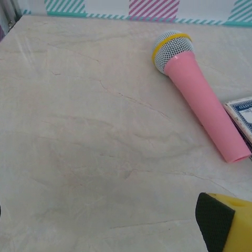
To get the tool pointing straight at the pink microphone near (198,89), which way do I go and by how much? Tell me briefly. Move the gripper 4.4 inches to the right and 0.4 inches up.
What distance separates the pink microphone near (198,89) from the camera? Tell me briefly. Somewhere near 8.8 inches.
Is the fingertip distance to the blue printed box near (251,123) shorter than 3 inches? no
